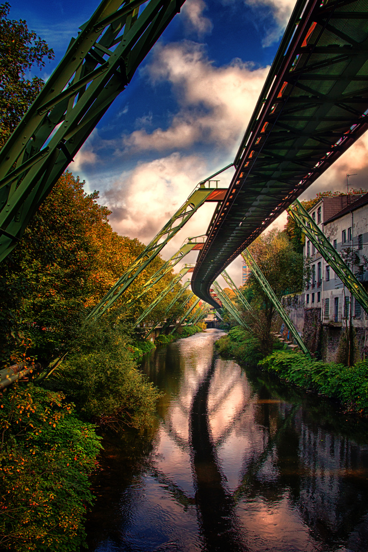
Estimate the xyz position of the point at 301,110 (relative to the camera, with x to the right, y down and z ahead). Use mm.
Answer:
(2513, -3560, 7570)

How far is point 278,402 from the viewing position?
18375 mm

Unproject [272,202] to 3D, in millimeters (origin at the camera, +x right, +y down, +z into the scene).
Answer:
(3293, -2750, 13133)

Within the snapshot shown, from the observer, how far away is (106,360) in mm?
12523

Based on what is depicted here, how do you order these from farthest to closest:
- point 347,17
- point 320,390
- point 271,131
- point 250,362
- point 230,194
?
1. point 250,362
2. point 320,390
3. point 230,194
4. point 271,131
5. point 347,17

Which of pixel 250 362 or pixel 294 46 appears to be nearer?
pixel 294 46

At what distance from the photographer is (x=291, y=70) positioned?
665 cm

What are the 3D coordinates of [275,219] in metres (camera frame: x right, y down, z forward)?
(3.85, -2.41, 14.92)

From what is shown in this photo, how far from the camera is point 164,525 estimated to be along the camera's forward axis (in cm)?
777

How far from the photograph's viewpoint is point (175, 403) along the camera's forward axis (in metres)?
18.5

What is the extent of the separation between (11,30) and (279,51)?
665 cm

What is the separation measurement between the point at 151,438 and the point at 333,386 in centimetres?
953

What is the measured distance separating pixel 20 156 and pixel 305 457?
11900 millimetres

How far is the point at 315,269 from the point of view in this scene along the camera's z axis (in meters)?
29.4

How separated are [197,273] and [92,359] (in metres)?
20.8

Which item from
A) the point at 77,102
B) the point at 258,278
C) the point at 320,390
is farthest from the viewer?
the point at 258,278

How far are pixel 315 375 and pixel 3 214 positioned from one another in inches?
769

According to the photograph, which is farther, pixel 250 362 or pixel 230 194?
pixel 250 362

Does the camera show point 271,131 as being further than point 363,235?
No

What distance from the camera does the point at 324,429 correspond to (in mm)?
13969

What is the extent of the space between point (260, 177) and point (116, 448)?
1005 centimetres

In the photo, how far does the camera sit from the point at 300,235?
1580 inches

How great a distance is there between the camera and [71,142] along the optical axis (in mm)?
3889
